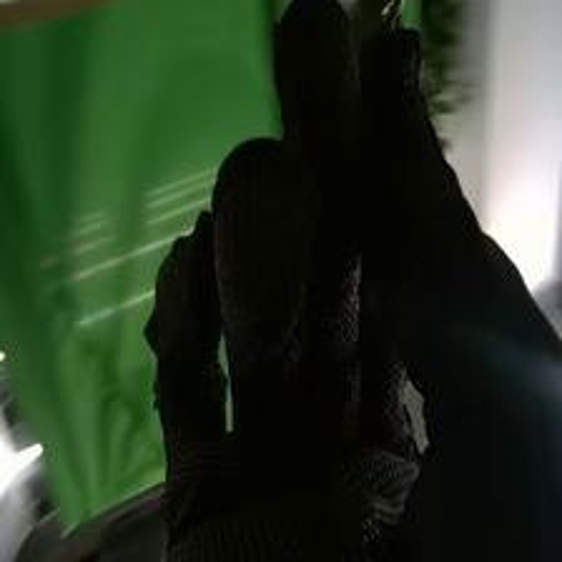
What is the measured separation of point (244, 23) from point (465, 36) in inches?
49.61

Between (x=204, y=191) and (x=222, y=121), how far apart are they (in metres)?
0.18

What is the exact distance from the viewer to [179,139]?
3.729 feet

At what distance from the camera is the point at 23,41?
3.042ft

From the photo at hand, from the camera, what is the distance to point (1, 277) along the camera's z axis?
3.308ft

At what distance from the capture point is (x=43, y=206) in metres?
1.02

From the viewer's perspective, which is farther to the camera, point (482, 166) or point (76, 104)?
point (482, 166)

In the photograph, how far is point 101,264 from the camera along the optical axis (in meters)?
1.12

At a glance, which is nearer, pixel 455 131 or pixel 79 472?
pixel 79 472

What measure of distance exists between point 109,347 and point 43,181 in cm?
41.5

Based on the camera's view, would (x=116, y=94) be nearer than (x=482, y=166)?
Yes

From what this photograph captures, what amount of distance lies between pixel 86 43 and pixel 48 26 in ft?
0.34

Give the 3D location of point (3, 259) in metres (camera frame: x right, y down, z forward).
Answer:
(-0.997, -0.039, 1.003)

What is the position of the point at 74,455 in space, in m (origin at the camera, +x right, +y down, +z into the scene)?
(-0.895, 0.424, 1.198)

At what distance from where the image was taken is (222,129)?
3.889 feet

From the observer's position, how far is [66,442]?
46.43 inches

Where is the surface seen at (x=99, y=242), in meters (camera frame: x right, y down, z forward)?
(-0.721, -0.081, 1.100)

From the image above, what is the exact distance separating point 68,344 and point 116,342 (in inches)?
6.56

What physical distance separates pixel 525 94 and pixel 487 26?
1.220ft

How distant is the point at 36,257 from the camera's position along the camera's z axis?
1036 millimetres

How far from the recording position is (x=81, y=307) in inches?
43.83
